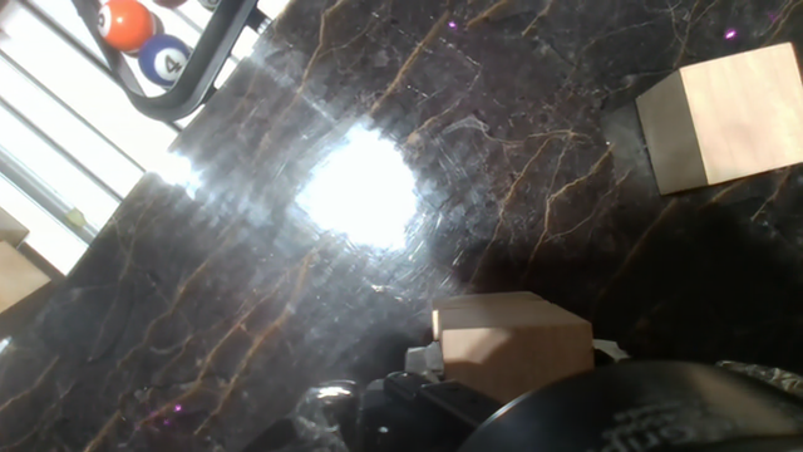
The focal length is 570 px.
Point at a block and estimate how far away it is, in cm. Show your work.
Location: (720, 113)
Endpoints: (711, 60), (740, 176)
Span in the image = sqrt((740 - 711)**2 + (176 - 60)**2) = 120 px
Actual span ~ 4.9 cm
Depth = focal length * actual span / span in the image = 570 * 4.9 / 120 = 23.3 cm
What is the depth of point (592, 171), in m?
0.286
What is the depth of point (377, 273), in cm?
28.6
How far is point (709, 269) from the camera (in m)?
0.285
